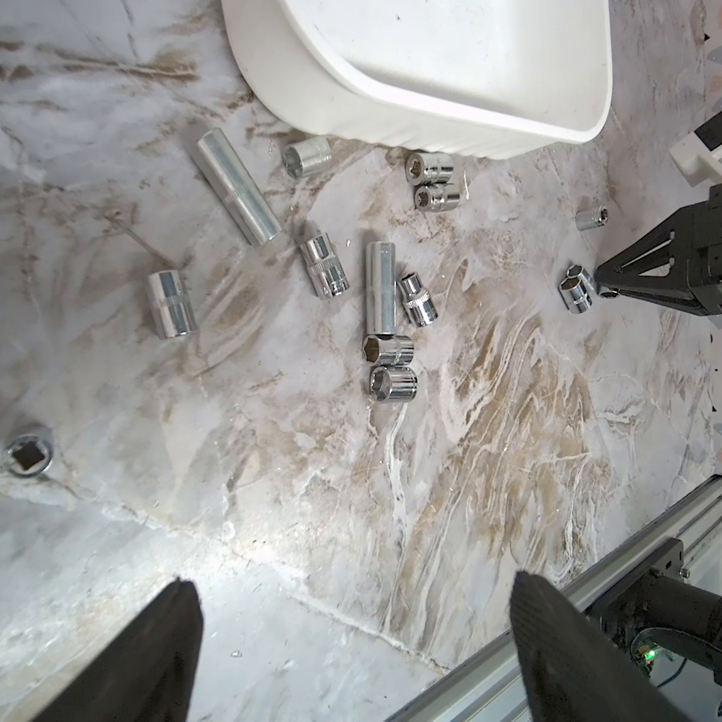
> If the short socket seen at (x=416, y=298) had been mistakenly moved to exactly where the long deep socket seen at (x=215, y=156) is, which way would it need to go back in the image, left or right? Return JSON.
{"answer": "right"}
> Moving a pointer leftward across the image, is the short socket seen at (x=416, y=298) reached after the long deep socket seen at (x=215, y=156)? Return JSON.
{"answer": "no"}
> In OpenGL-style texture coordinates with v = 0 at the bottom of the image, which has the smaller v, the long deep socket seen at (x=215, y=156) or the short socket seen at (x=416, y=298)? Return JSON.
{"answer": "the short socket"}
